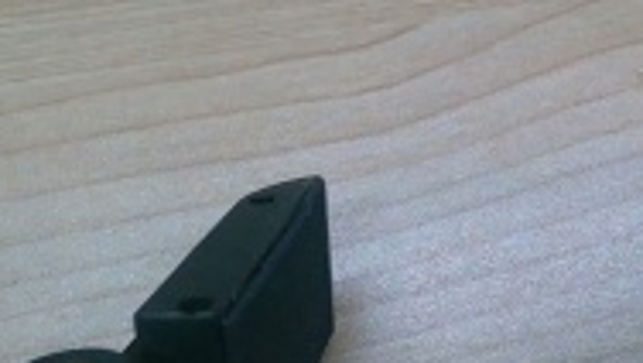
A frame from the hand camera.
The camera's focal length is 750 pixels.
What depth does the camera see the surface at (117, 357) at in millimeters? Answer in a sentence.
The depth is 70mm.
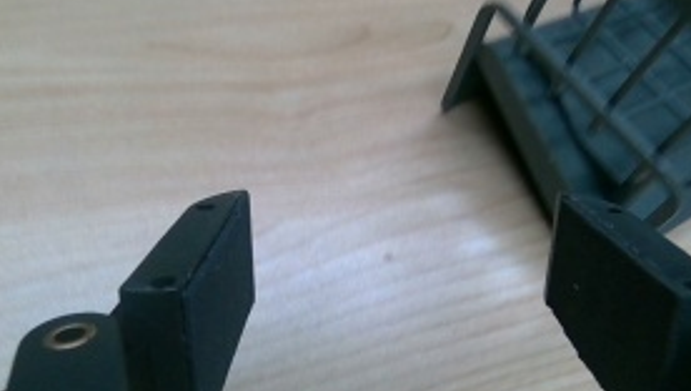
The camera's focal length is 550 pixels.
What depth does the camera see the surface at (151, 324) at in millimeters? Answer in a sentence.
The depth is 71mm.
